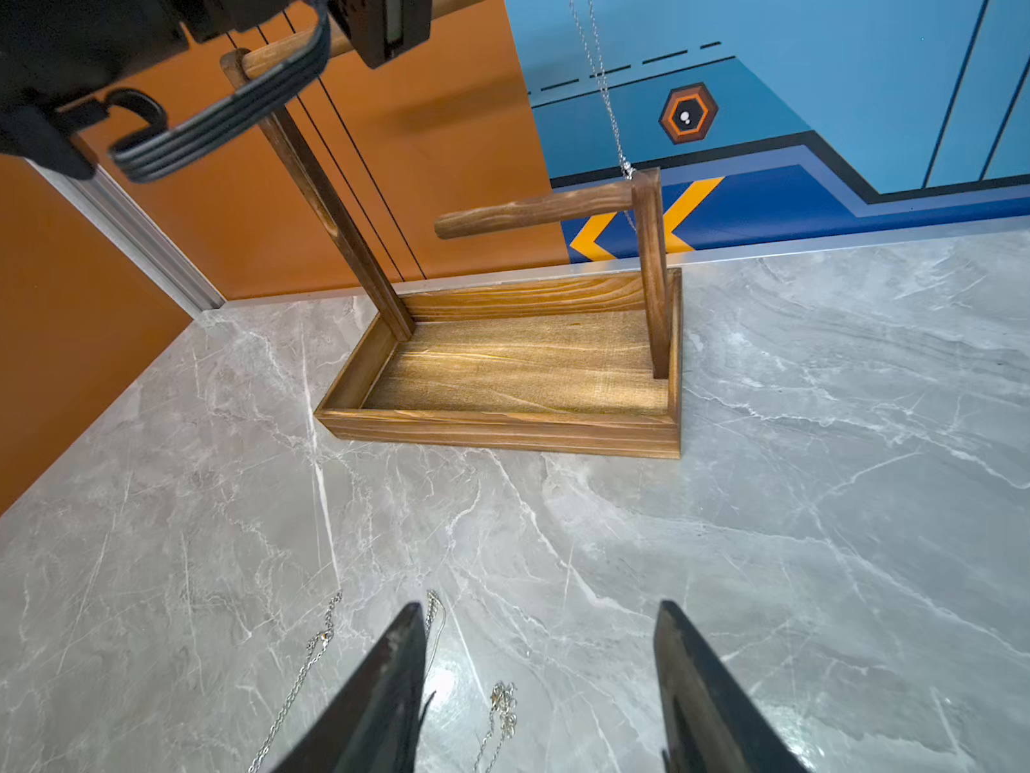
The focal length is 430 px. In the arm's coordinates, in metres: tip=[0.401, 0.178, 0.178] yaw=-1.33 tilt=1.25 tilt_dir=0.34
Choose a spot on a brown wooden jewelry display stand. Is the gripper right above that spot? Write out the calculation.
Brown wooden jewelry display stand: pixel (538, 366)
Going straight down, the gripper lands at: (639, 739)
Error right in the picture ≈ -0.051 m
Error up in the picture ≈ 0.248 m
Picture right, in the arm's axes = (cos(yaw), sin(yaw)) = (cos(-1.33), sin(-1.33)) = (0.238, -0.971)
Picture up, in the arm's axes = (-sin(yaw), cos(yaw)) = (0.971, 0.238)
Move = error right × picture right + error up × picture up = -0.051 × (0.238, -0.971) + 0.248 × (0.971, 0.238) = (0.229, 0.109) m
New position = tip + move = (0.401, 0.178) + (0.229, 0.109) = (0.630, 0.287) m
Distance to move = √(0.229² + 0.109²) = 0.254 m
Lined up (within 0.02 m)? 0.254 ≥ 0.02, so no
